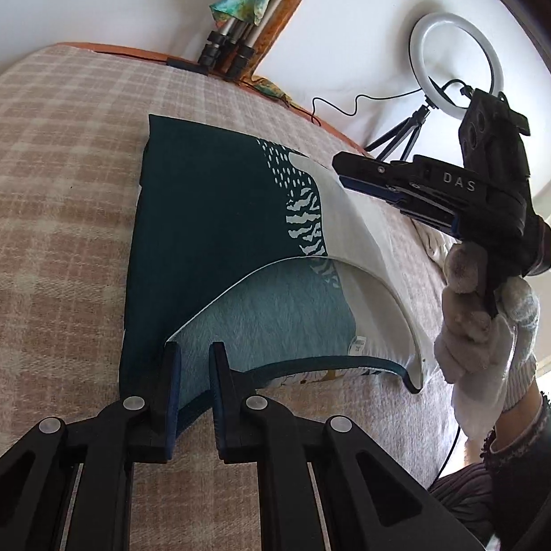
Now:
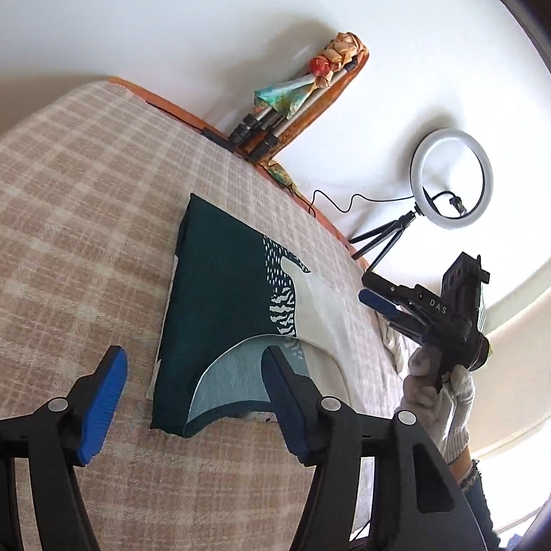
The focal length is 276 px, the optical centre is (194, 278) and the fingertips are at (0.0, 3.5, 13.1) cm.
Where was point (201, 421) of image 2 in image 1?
[199, 404]
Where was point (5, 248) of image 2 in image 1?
out of view
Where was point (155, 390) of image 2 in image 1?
[121, 368]
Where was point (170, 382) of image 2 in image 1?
[139, 353]
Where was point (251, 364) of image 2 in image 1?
[265, 311]
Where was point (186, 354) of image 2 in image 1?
[162, 308]
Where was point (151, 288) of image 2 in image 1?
[110, 231]
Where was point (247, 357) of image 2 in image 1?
[258, 302]
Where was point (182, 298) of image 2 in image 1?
[150, 232]
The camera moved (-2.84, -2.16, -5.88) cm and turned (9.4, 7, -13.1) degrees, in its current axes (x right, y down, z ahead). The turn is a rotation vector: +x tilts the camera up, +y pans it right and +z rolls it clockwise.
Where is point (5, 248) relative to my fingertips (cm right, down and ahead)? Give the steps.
Match in image 1: out of view, so can't triangulate
Depth: about 15.1 cm
Right of the camera: about -12.5 cm
Down from the camera: about -2.0 cm
Offset = (right, down, depth) - fingertips = (-12.5, -2.0, 15.1) - (0.0, 3.5, 13.1) = (-12.5, -5.5, 2.0) cm
Between the fingers? no
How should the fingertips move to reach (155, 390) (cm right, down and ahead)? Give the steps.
Match in image 1: (121, 368)
Lens distortion: small
With the camera's turn undone = (121, 368) rotated by (-9.4, -7, 13.1) degrees = (51, 401)
Parallax in x = 51 - 155 = -104 px
Pixels from centre = 51 - 194 = -143 px
Depth = (focal length * move right - pixels from centre * move ahead) / parallax = (276 * (-2.84) - (-143) * (-5.88)) / (-104) = (-783.84 - 840.84) / (-104) = -1624.68 / (-104) = 15.6 cm
Right of the camera: about -2.3 cm
Down from the camera: about 6.8 cm
Offset = (right, down, depth) - fingertips = (-2.3, 6.8, 15.6) - (0.0, 3.5, 13.1) = (-2.3, 3.3, 2.5) cm
Between the fingers? no
